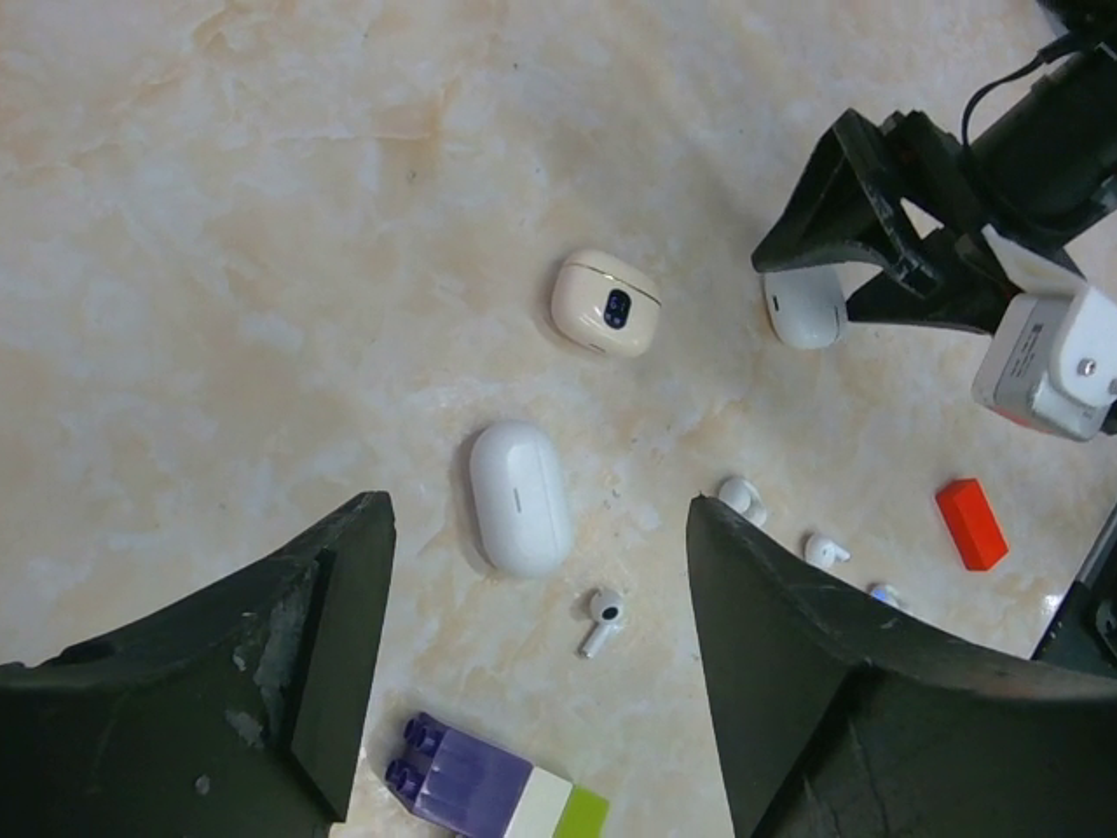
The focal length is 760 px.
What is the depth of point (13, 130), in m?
0.28
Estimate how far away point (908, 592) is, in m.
0.43
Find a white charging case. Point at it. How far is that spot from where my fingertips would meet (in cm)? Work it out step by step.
Where the fingertips would meet: pixel (534, 517), depth ≈ 14.9 cm
White charging case: pixel (524, 519), depth ≈ 31.1 cm
Ahead = object depth − fingertip depth = 31.1 − 14.9 = 16.2 cm
Right of the fingertips ≈ -0.4 cm
Down from the fingertips ≈ 2.2 cm
Total distance = √(ahead² + right² + down²) = √(16.2² + (-0.4)² + 2.2²) = 16.4 cm
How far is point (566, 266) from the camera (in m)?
0.35
